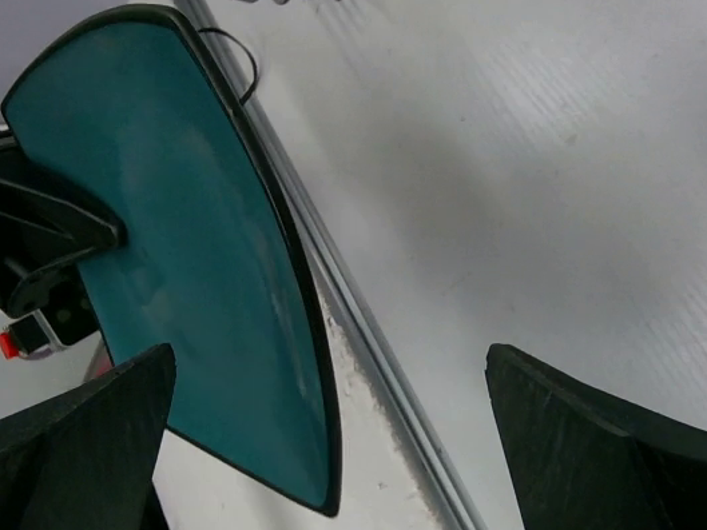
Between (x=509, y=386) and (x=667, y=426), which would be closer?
(x=667, y=426)

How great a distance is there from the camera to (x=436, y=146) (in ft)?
1.225

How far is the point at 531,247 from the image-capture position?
0.330 meters

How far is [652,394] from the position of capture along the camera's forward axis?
28.8 centimetres

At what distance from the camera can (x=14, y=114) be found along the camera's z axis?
23.3cm

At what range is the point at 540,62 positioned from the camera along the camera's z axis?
0.313 m

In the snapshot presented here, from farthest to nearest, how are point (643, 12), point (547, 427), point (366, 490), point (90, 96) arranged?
point (366, 490)
point (643, 12)
point (90, 96)
point (547, 427)

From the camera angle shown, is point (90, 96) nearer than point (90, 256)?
Yes

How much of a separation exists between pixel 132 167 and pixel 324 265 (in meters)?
0.292

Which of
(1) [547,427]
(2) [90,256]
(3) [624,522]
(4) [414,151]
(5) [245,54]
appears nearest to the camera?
(3) [624,522]

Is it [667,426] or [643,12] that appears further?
[643,12]

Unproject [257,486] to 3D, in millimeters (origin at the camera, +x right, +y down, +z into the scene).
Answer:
(-114, 262, 610)

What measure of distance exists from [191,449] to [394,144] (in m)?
0.550

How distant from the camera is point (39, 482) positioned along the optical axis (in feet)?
0.261

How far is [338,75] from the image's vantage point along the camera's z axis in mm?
436

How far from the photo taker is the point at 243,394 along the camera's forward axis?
0.187m

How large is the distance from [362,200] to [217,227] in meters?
0.273

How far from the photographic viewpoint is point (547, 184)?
31.9cm

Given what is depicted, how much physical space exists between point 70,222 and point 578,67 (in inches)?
10.92

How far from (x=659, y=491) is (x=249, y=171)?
117mm

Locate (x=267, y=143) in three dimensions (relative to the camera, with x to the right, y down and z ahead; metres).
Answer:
(-0.085, -0.120, 0.518)

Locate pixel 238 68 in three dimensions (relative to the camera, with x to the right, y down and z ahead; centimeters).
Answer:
(-11.9, -20.3, 54.0)

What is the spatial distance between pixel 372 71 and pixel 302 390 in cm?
31.5
